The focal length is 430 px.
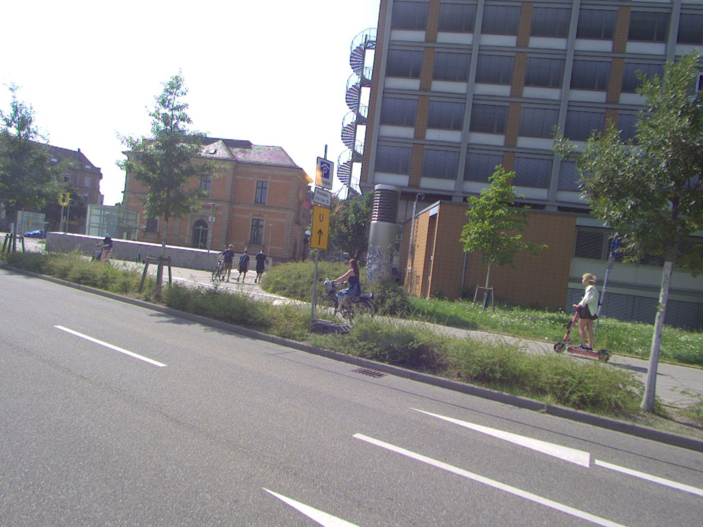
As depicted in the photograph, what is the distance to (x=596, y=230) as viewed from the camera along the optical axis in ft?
68.6

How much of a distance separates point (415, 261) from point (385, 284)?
40.9ft

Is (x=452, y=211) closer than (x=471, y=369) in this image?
No

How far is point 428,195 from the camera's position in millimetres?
34280

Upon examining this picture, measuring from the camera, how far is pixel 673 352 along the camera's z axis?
36.8ft

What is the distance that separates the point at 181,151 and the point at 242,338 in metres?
6.36

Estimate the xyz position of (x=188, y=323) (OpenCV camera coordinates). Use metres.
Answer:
(-3.62, 1.29, 9.46)

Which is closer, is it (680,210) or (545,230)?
(680,210)

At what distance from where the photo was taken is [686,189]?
5.84 metres

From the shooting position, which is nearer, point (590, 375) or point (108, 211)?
point (590, 375)

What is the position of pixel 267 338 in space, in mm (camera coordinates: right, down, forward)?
(-1714, 1467, 8698)

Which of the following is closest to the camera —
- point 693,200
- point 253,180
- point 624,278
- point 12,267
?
point 693,200

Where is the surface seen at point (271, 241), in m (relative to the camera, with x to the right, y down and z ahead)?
(-8.73, -2.32, 46.78)

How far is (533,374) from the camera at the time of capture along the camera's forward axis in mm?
6672

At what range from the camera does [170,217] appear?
40.9 ft

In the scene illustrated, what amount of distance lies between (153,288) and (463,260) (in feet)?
47.1

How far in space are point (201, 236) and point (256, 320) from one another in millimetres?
40667

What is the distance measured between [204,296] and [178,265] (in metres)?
19.0

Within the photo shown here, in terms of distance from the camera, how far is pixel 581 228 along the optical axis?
69.1ft

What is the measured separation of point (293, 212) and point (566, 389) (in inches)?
1651

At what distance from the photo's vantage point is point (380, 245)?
15.1m

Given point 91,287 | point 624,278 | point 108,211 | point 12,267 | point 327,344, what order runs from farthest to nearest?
point 108,211 → point 624,278 → point 12,267 → point 91,287 → point 327,344

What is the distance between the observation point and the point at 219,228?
4662 centimetres
